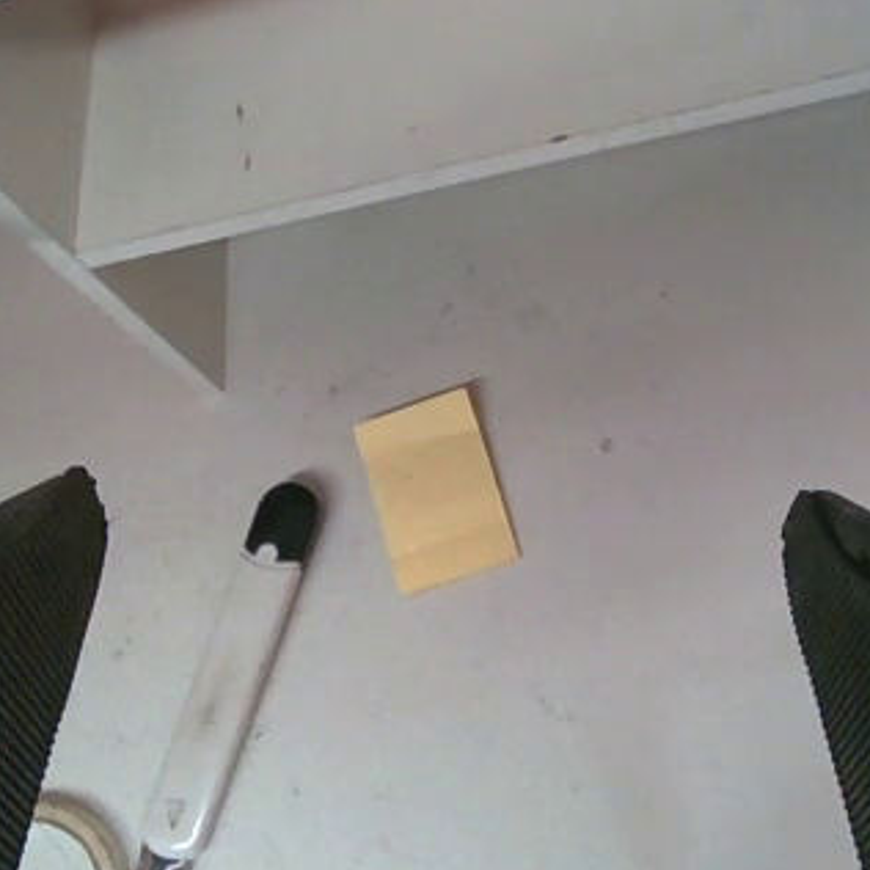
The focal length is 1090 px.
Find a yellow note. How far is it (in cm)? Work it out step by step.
Pixel: (436, 491)
Endpoints: (408, 406), (461, 577)
Size in the image = √((461 - 408)² + (577 - 406)²) = 179 px
Real size ≈ 7.6 cm
Depth = focal length × real size / size in the image = 1090 × 7.6 / 179 = 46.3 cm
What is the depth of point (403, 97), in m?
0.388
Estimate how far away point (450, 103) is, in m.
0.382
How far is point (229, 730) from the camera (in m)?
0.426
